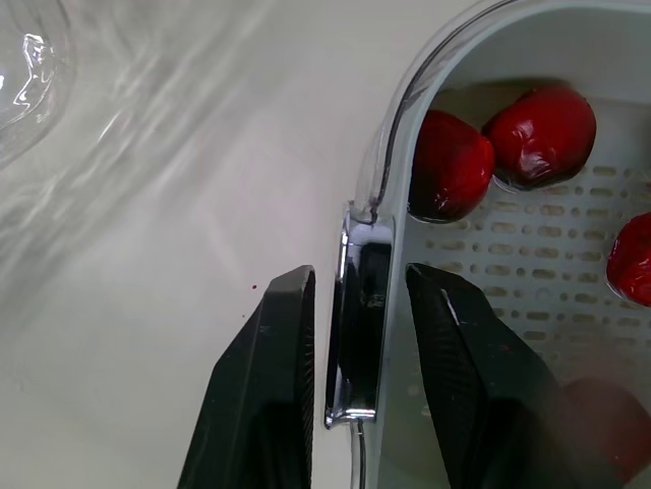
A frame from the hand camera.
> From this vantage point, how far off is the surface at x=168, y=43? Reply in plain English.
The camera sees the surface at x=168, y=43 at a depth of 145 mm.
> For this image, determine the depth of the surface at x=25, y=20. Reply in plain English.
The z-distance from the camera to the surface at x=25, y=20 is 141 mm.
> Is the gap between the camera and the surface at x=625, y=225 smaller than 90 mm? Yes or no?
No
> Looking at this photo, what's the depth of the surface at x=582, y=85? Reply in plain English.
In this image, the depth of the surface at x=582, y=85 is roughly 118 mm.
> Quick one: depth of the surface at x=85, y=252? Reply in plain English.
The surface at x=85, y=252 appears at a camera distance of 152 mm.
> what depth is the surface at x=24, y=63 at
Reply in plain English.
As far as I can tell, the surface at x=24, y=63 is 143 mm from the camera.
> What's the distance to the surface at x=170, y=124 from the camera position? Reply in plain English.
The range from the camera to the surface at x=170, y=124 is 149 mm.
